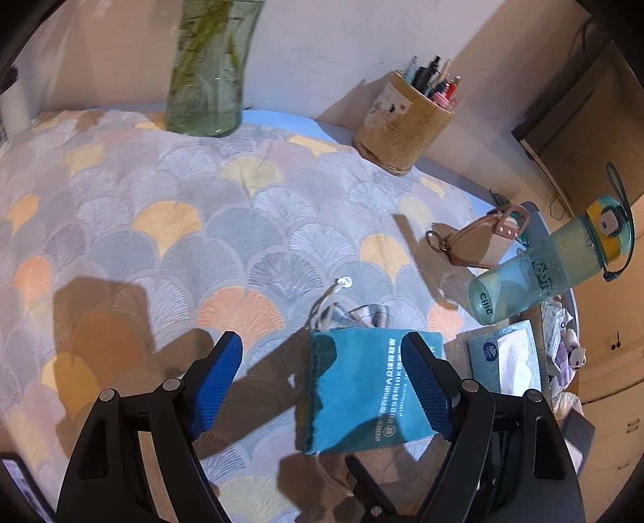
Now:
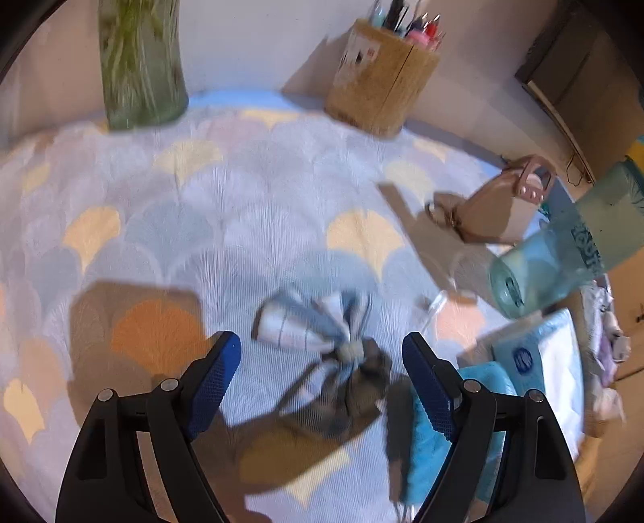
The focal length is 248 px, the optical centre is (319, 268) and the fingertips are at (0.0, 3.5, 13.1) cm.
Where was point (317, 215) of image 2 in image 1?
[353, 235]
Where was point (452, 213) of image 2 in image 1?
[444, 240]
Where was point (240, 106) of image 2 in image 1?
[287, 130]
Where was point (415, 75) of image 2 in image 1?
[432, 131]
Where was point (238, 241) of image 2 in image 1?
[300, 247]
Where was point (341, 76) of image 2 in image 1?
[373, 120]
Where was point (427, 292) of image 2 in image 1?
[424, 298]
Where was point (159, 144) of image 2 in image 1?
[225, 154]
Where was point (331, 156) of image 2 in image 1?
[361, 189]
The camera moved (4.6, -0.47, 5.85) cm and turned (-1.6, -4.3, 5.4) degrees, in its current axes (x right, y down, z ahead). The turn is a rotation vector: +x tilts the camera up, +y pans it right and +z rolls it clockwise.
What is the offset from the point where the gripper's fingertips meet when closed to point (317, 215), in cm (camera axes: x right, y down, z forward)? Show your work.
In image 1: (353, 235)
Lens distortion: small
With the camera's turn undone = (353, 235) rotated by (1.6, 4.3, -5.4) degrees = (369, 223)
Shift in x = 369 − 317 = 52 px
Pixels from centre = 369 − 319 = 50 px
Depth = (focal length × move right − pixels from centre × move ahead) ÷ shift = (248 × 4.6 − 50 × 5.85) ÷ 52 = (1140.8 − 292.5) ÷ 52 = 848.3 ÷ 52 = 16.3 cm
Right of the camera = (x − centre x) × depth ÷ focal length = (317 − 319) × 16.3 ÷ 248 = -0.1 cm
Down from the camera = (y − centre y) × depth ÷ focal length = (215 − 268) × 16.3 ÷ 248 = -3.5 cm
Offset = (right, down, depth) − fingertips = (-0.1, -3.5, 16.3) − (0.0, 3.5, 13.1) = (-0.1, -7.0, 3.2) cm
Between the fingers? no
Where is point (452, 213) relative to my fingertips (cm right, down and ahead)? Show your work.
In image 1: (444, 240)
Lens distortion: too large to triangulate
Depth ≈ 19.9 cm
Right of the camera ≈ 12.1 cm
Down from the camera ≈ -5.1 cm
Offset = (right, down, depth) − fingertips = (12.1, -5.1, 19.9) − (0.0, 3.5, 13.1) = (12.1, -8.6, 6.8) cm
Between the fingers? no
